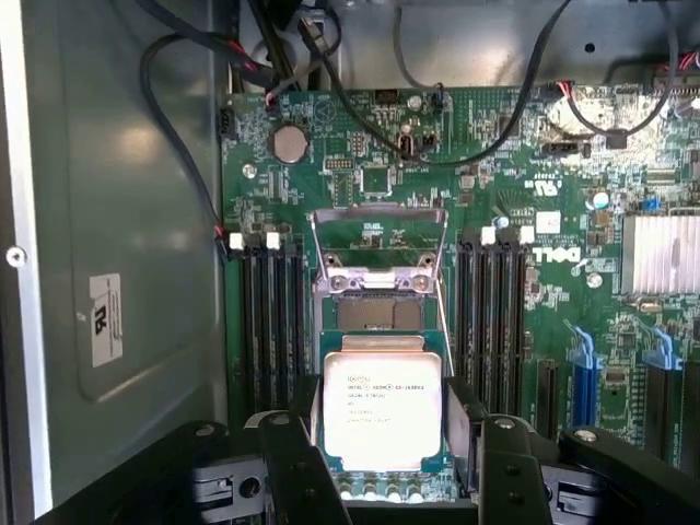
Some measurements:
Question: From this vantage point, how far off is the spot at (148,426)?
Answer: Looking through the camera, the spot at (148,426) is about 0.178 meters away.

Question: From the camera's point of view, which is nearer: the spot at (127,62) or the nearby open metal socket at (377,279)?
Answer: In this photo, of the spot at (127,62) and the nearby open metal socket at (377,279), the one closer to the camera is the spot at (127,62).

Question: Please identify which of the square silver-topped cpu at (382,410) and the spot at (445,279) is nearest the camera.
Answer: Between the spot at (445,279) and the square silver-topped cpu at (382,410), the nearer to the camera turns out to be the square silver-topped cpu at (382,410).

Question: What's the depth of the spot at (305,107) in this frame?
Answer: The spot at (305,107) lies at roughly 0.244 meters from the camera.

